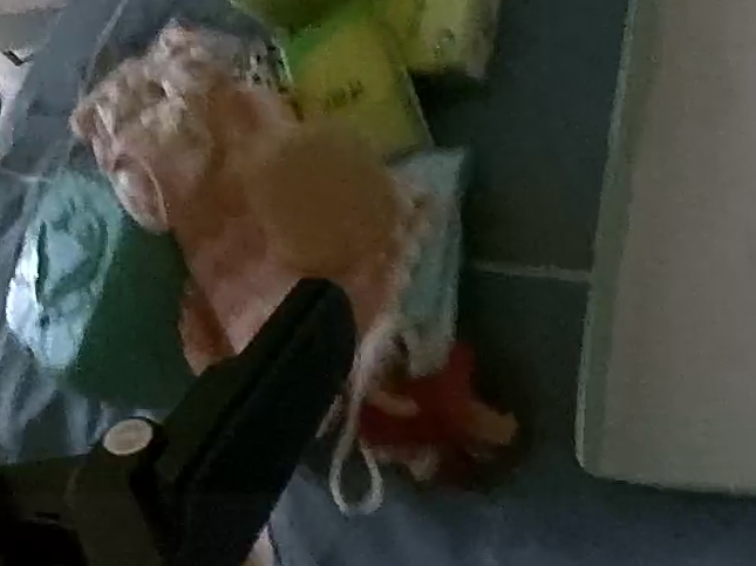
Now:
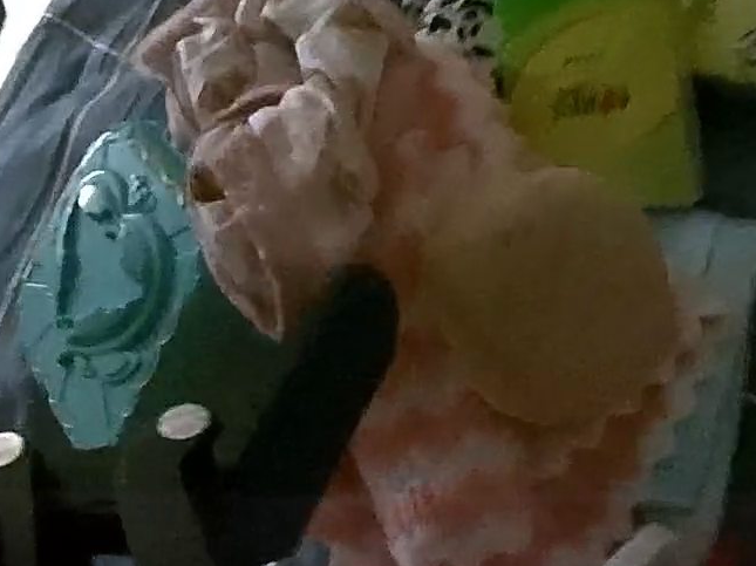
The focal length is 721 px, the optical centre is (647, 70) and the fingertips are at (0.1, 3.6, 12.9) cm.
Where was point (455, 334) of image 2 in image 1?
[266, 221]
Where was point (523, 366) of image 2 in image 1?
[303, 230]
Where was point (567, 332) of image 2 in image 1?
[329, 210]
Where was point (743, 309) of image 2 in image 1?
[449, 198]
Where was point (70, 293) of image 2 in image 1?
[43, 278]
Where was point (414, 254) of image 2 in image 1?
[239, 185]
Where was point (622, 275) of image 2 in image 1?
[352, 171]
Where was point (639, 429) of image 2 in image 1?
[387, 273]
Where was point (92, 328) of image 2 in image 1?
[59, 286]
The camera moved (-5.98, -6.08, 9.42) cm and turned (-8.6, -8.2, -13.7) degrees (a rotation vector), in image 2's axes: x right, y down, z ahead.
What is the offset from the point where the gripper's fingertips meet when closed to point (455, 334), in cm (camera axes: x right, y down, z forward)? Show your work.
Same point in image 1: (266, 221)
Lens distortion: large, but it has little effect on this depth
Corrected for the turn = (266, 221) rotated by (8.6, 8.2, 13.7) degrees = (382, 30)
Disparity in y = 30 − 334 = -304 px
Pixels from centre = 30 − 70 = -40 px
Depth = (focal length × move down − pixels from centre × move ahead) / disparity = (721 × (-6.08) − (-40) × 9.42) / (-304) = (-4383.68 − (-376.8)) / (-304) = -4006.88 / (-304) = 13.2 cm
Right of the camera ≈ -3.8 cm
Down from the camera ≈ 5.2 cm
Offset = (right, down, depth) − fingertips = (-3.8, 5.2, 13.2) − (0.1, 3.6, 12.9) = (-3.9, 1.6, 0.3) cm
Would the fingertips close on that exact spot? maybe
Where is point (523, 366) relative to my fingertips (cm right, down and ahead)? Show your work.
Same point in image 1: (303, 230)
Lens distortion: large, but it has little effect on this depth
Corrected for the turn = (303, 230) rotated by (8.6, 8.2, 13.7) degrees = (412, 47)
Disparity in y = 47 − 366 = -319 px
Pixels from centre = 47 − 70 = -23 px
Depth = (focal length × move down − pixels from centre × move ahead) / disparity = (721 × (-6.08) − (-23) × 9.42) / (-319) = (-4383.68 − (-216.66)) / (-319) = -4167.02 / (-319) = 13.1 cm
Right of the camera ≈ -2.4 cm
Down from the camera ≈ 5.7 cm
Offset = (right, down, depth) − fingertips = (-2.4, 5.7, 13.1) − (0.1, 3.6, 12.9) = (-2.5, 2.1, 0.2) cm
Would the fingertips close on that exact spot? no
